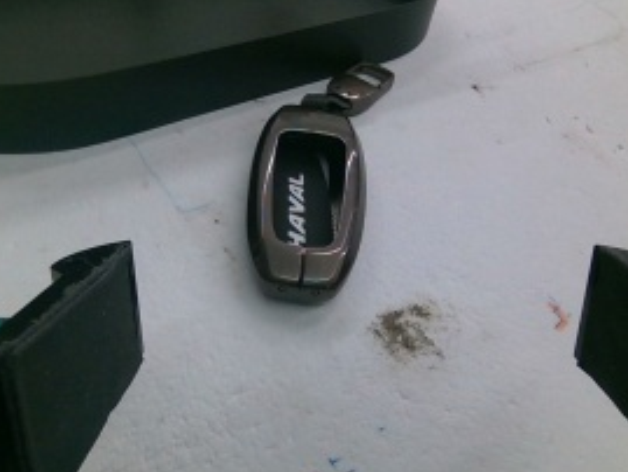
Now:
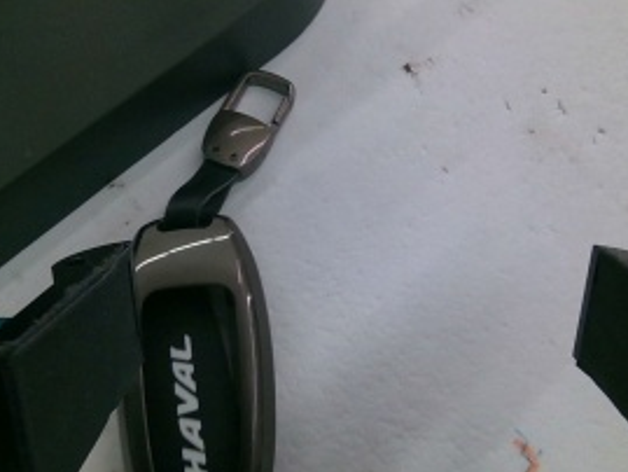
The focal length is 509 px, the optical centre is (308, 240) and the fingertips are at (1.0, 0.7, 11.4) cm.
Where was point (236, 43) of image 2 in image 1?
[354, 38]
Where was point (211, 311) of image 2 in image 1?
[318, 162]
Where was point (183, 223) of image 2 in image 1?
[313, 107]
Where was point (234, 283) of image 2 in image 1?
[348, 140]
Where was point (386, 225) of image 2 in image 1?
[453, 160]
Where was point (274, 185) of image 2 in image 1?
[372, 124]
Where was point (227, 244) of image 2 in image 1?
[345, 121]
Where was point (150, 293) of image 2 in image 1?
[285, 132]
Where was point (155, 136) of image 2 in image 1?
[270, 86]
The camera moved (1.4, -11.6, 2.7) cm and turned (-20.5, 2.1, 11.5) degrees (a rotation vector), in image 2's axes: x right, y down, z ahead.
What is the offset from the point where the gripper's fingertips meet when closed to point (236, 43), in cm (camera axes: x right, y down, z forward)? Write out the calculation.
Match in image 1: (354, 38)
Lens distortion: small
Without the rotation = (354, 38) rotated by (20.5, -2.1, -11.5) degrees = (271, -224)
Shift in y = -224 - 43 = -267 px
Pixels from centre = -224 - 240 = -464 px
Depth = (focal length * move down - pixels from centre * move ahead) / shift = (509 * (-11.6) - (-464) * 2.7) / (-267) = (-5904.4 - (-1252.8)) / (-267) = -4651.6 / (-267) = 17.4 cm
Right of the camera = (x - centre x) * depth / focal length = (236 - 308) * 17.4 / 509 = -2.5 cm
Down from the camera = (y - centre y) * depth / focal length = (43 - 240) * 17.4 / 509 = -6.7 cm
Offset = (right, down, depth) - fingertips = (-2.5, -6.7, 17.4) - (1.0, 0.7, 11.4) = (-3.5, -7.4, 6.0) cm
Between the fingers? no
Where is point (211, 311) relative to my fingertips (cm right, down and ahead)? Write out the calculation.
Match in image 1: (318, 162)
Lens distortion: small
Without the rotation = (318, 162) rotated by (20.5, -2.1, -11.5) degrees = (261, -42)
Shift in y = -42 - 311 = -353 px
Pixels from centre = -42 - 240 = -282 px
Depth = (focal length * move down - pixels from centre * move ahead) / shift = (509 * (-11.6) - (-282) * 2.7) / (-353) = (-5904.4 - (-761.4)) / (-353) = -5143 / (-353) = 14.6 cm
Right of the camera = (x - centre x) * depth / focal length = (211 - 308) * 14.6 / 509 = -2.8 cm
Down from the camera = (y - centre y) * depth / focal length = (311 - 240) * 14.6 / 509 = 2.0 cm
Offset = (right, down, depth) - fingertips = (-2.8, 2.0, 14.6) - (1.0, 0.7, 11.4) = (-3.8, 1.3, 3.2) cm
Between the fingers? no
